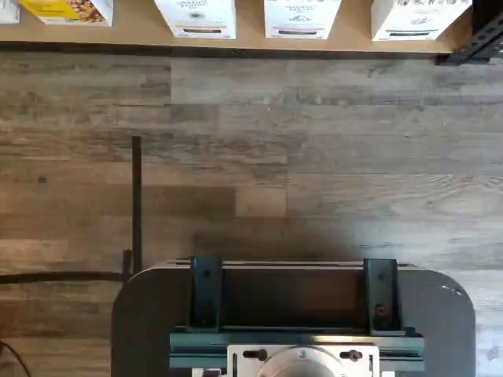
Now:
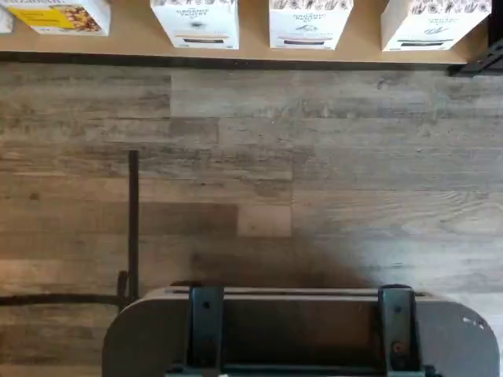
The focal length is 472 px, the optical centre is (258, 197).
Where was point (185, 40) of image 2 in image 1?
[184, 30]
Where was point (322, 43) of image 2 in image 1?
[315, 33]
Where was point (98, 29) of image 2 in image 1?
[102, 19]
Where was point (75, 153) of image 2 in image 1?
[81, 138]
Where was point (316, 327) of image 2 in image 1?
[307, 294]
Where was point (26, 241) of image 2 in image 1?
[35, 222]
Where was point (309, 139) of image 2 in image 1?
[303, 125]
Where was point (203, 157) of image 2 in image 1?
[203, 142]
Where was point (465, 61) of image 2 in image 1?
[451, 50]
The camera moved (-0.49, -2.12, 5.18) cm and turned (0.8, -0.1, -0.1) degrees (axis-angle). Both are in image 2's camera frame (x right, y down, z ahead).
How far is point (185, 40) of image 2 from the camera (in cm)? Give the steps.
In image 1: (184, 30)
Lens distortion: small
Without the rotation = (184, 30) rotated by (-0.8, 0.1, 0.1) degrees = (185, 37)
Parallax in y = 37 - 40 = -3 px, too small to triangulate
Estimated depth ≈ 83.8 cm
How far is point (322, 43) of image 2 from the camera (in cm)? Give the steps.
In image 1: (315, 33)
Lens distortion: small
Without the rotation = (315, 33) rotated by (-0.8, 0.1, 0.1) degrees = (316, 40)
Parallax in x = 316 - 322 = -6 px, too small to triangulate
Estimated depth ≈ 83.3 cm
